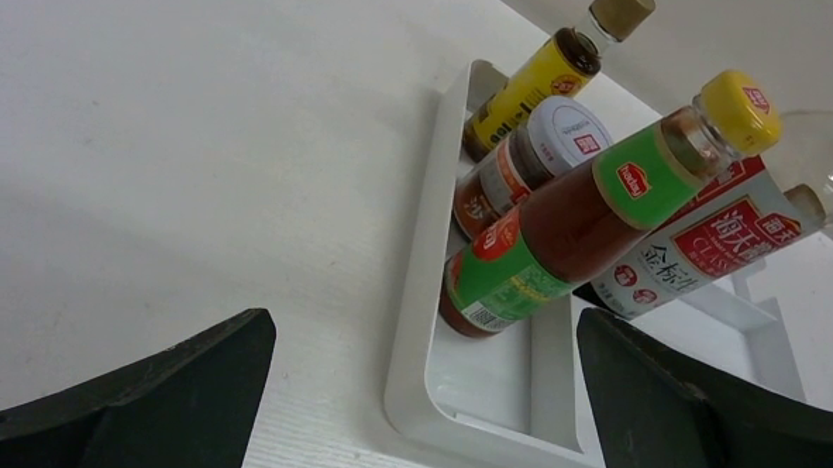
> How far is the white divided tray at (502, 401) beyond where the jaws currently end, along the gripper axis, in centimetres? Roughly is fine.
about 6 cm
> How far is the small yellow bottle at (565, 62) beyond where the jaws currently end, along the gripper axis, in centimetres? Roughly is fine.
about 22 cm
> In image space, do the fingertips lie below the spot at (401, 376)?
no
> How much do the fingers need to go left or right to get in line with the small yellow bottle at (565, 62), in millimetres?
right: 81 mm
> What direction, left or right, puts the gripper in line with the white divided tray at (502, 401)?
right
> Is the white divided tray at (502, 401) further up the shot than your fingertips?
no
